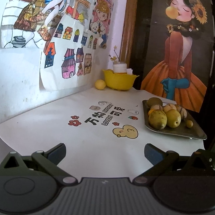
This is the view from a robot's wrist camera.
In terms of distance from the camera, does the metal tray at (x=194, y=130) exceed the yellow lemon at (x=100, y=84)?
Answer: no
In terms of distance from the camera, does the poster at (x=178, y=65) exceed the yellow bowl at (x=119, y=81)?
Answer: yes
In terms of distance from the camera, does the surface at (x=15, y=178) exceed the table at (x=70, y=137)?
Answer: no
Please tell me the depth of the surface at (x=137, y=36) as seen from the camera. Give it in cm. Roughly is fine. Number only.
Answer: 88
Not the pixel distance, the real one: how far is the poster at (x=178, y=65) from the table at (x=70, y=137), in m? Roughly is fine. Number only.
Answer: 0.98
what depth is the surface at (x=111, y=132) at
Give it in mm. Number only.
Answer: 273
